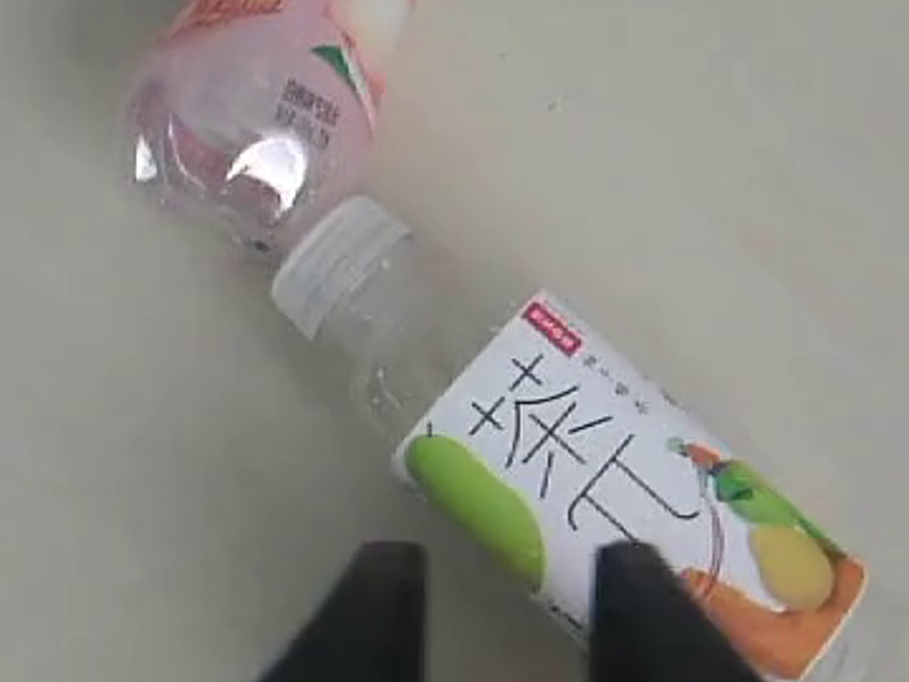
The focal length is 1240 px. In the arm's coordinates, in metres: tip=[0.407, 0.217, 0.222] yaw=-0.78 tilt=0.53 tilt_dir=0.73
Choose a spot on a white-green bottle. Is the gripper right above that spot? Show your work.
White-green bottle: at (637, 498)
Where the gripper would land: (454, 543)
Gap right in the image ≈ 0.043 m
Gap up in the image ≈ 0.013 m
Image right, in the arm's axes = (cos(yaw), sin(yaw)) = (cos(-0.78), sin(-0.78)) = (0.711, -0.703)
Image up, in the arm's axes = (-sin(yaw), cos(yaw)) = (0.703, 0.711)
Move = gap right * image right + gap up * image up = 0.043 * (0.711, -0.703) + 0.013 * (0.703, 0.711) = (0.040, -0.021) m
Goal = tip + move = (0.407, 0.217) + (0.040, -0.021) = (0.447, 0.196) m
Distance to move = sqrt(0.040^2 + (-0.021)^2) = 0.045 m
Lined up (within 0.02 m)? 0.045 >= 0.02, so no
